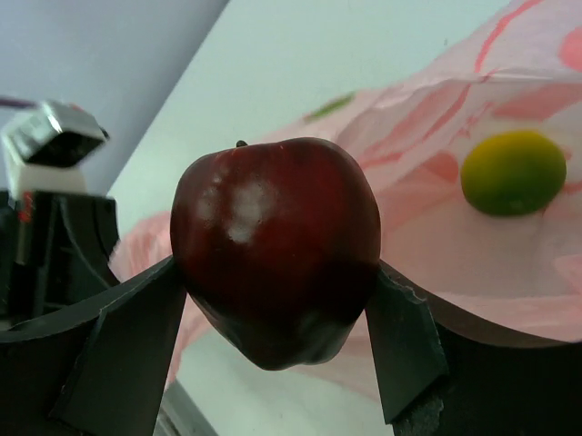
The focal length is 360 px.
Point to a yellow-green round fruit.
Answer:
(512, 173)

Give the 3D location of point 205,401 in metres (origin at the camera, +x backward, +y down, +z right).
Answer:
(-0.423, 0.214, -0.102)

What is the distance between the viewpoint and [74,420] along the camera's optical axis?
7.5 cm

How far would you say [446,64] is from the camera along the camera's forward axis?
40.9 centimetres

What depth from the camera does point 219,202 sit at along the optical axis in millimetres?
111

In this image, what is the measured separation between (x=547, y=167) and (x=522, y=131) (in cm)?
4.7

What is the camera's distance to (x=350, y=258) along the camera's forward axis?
114 mm

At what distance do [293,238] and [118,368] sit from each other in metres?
0.059

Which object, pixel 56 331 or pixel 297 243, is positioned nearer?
pixel 56 331

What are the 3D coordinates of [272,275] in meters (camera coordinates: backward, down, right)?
(-0.106, 0.016, -0.006)

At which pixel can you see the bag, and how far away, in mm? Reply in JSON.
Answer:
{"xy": [427, 227], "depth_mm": 358}

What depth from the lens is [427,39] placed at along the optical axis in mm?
439

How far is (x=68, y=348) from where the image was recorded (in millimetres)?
75

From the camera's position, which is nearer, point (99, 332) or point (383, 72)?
point (99, 332)

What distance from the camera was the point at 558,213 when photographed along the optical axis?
30.3cm

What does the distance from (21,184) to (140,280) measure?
0.596 ft

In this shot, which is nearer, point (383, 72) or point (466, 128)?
point (466, 128)

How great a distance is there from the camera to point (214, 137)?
0.600 m

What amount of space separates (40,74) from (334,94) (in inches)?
20.50
